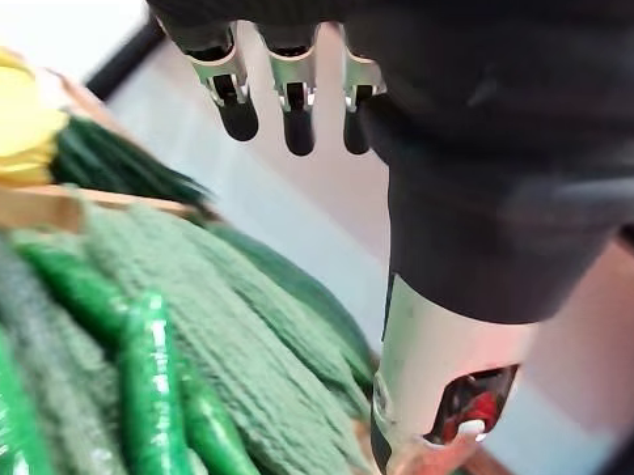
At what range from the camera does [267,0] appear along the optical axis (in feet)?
0.251

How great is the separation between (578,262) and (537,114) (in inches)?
1.09

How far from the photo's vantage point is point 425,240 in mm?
72

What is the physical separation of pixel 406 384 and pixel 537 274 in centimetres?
4.0

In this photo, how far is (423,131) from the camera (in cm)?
6.3

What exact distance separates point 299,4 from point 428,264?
0.056 metres

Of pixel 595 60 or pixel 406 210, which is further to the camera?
pixel 406 210

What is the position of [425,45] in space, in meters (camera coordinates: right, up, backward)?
(0.016, 0.029, -0.060)

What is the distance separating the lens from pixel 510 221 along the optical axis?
59 mm

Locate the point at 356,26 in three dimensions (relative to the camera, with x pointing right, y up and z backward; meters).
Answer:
(0.007, 0.035, -0.066)

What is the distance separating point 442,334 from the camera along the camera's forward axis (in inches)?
3.06

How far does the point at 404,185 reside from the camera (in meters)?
0.068

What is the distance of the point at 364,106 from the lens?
0.077 metres

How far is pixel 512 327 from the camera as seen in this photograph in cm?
7.3

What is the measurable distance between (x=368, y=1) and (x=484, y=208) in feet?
0.123

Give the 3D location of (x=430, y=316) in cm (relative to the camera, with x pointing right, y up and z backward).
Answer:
(2.2, -1.6, -7.7)

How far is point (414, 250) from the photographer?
75mm

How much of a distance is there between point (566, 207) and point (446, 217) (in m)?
0.018
